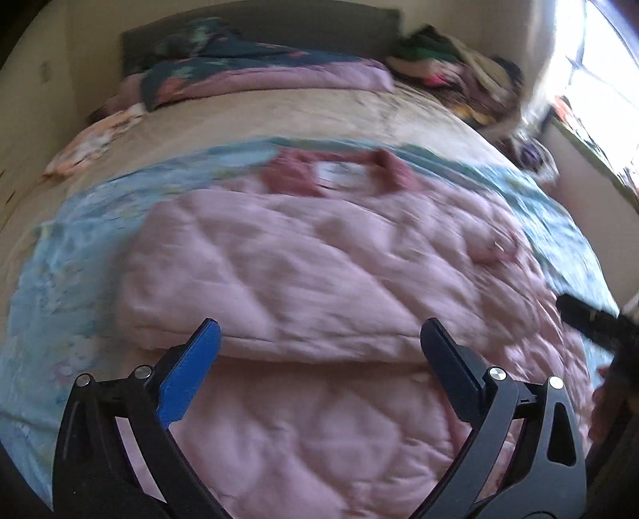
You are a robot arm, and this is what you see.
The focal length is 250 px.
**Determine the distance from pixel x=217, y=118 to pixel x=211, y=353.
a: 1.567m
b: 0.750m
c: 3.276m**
b

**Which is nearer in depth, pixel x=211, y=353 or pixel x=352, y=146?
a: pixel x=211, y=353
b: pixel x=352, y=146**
a

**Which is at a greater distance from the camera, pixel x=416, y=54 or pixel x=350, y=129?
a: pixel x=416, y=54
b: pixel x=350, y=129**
a

